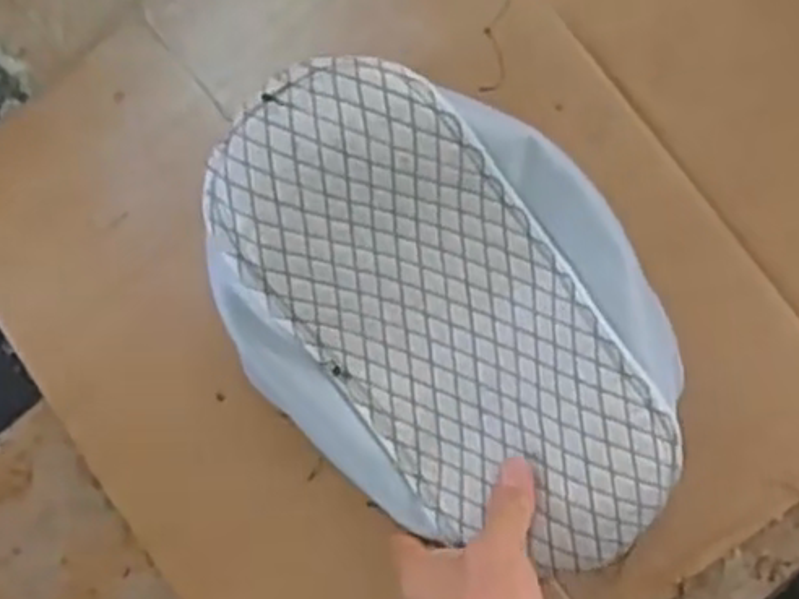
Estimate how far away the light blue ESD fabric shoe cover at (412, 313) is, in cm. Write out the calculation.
Edge pixels: (247, 103), (658, 513)
True span ≈ 31.3 cm
Apparent span = sqrt((658 - 247)^2 + (513 - 103)^2) = 581 px
Focal length ≈ 1060 px
Distance = focal length * true span / apparent span = 1060 * 31.3 / 581 = 57.1 cm
